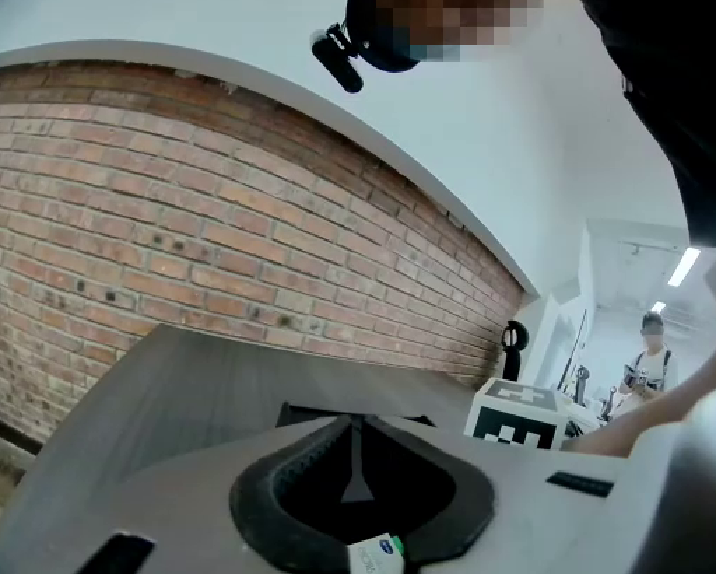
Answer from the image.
Query: Which is the more faraway one, the surface at (450,356) or the surface at (162,291)? Return JSON.
Result: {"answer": "surface at (450,356)"}
Query: So how far away from us is the surface at (467,402) in this picture? Report lengths in inches. Return JSON.
Result: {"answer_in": 26.0}
Query: How far away does the surface at (302,263) sit from the point where this was shot? Report lengths in inches. Return JSON.
Result: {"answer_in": 24.1}
Query: How far back from the lens is the surface at (334,333)? Report lengths in inches. Return JSON.
Result: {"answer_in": 27.1}
